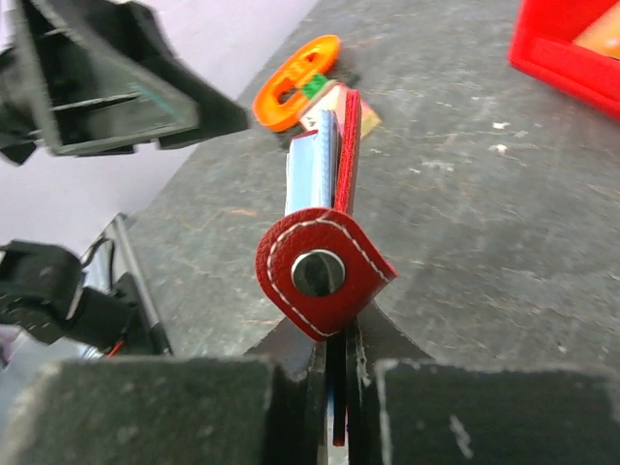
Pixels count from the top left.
depth of the surface at (541,80): 32.0 cm
shallower of the surface at (124,103) and the surface at (387,241): The surface at (124,103)
the surface at (453,127) depth (from camera): 35.5 cm
the surface at (427,116) depth (from camera): 38.5 cm
the surface at (90,276) depth estimate: 69.3 cm
d(the surface at (124,103), the surface at (90,276)): 53.8 cm
